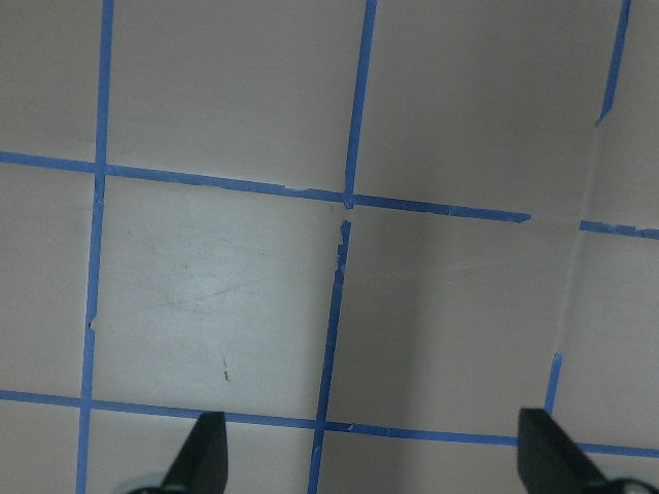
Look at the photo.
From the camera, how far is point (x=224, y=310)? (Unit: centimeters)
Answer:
47.8
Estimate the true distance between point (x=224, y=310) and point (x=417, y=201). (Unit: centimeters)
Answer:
22.0
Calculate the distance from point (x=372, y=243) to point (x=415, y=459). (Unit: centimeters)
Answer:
23.8
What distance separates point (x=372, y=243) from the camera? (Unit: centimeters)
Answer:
47.5
